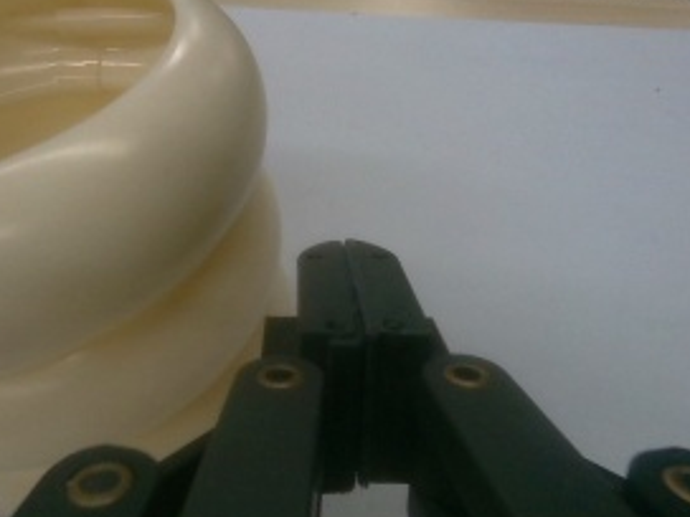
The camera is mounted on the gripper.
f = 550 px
What's the depth to the spot at pixel (x=541, y=191) in metres? 0.216 metres.
What is the depth value of the spot at pixel (x=648, y=39) in metres? 0.289 metres.
Where along the depth axis is the spot at pixel (x=366, y=452), counting from the camera in metres? 0.078 metres.
What depth would a depth sensor at the camera report for the spot at pixel (x=470, y=340) in metres? 0.172 metres.
